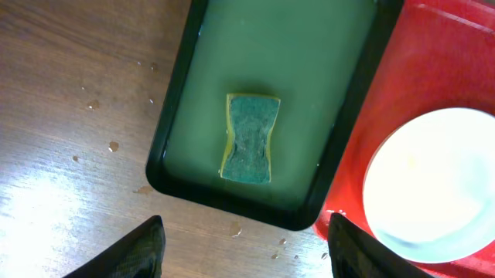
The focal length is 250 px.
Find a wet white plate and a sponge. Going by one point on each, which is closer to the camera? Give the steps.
Wet white plate: at (428, 195), depth ≈ 30.7 cm
Sponge: at (251, 108), depth ≈ 25.7 cm
Comparison: 25.7 < 30.7
Answer: sponge
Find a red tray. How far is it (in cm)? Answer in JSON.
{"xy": [435, 76], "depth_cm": 28.6}
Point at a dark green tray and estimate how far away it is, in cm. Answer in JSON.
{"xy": [292, 219], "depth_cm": 29.0}
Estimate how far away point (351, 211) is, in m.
0.308
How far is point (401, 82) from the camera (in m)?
0.285
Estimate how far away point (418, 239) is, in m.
0.315
